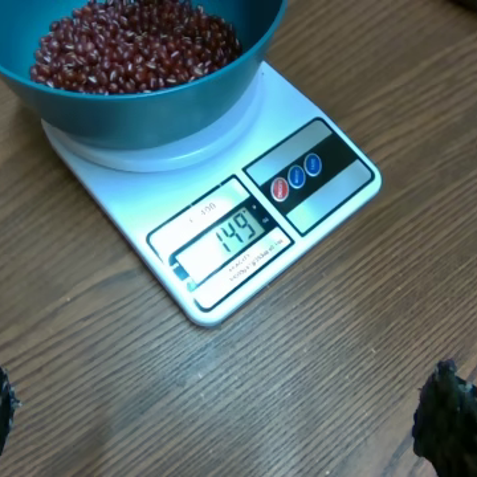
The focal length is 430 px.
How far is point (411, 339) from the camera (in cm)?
24.5
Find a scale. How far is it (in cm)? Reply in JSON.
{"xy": [223, 200], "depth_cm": 25.4}
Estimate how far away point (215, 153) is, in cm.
25.7
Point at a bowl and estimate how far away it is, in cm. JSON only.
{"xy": [119, 121], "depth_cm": 19.7}
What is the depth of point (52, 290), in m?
0.250
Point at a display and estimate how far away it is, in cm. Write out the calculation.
Location: (237, 231)
Edge pixels: (186, 270), (255, 217)
Size in the image = √((255 − 186)² + (270 − 217)²) = 87 px
Real size ≈ 5.1 cm
Depth = focal length × real size / size in the image = 430 × 5.1 / 87 = 25.2 cm
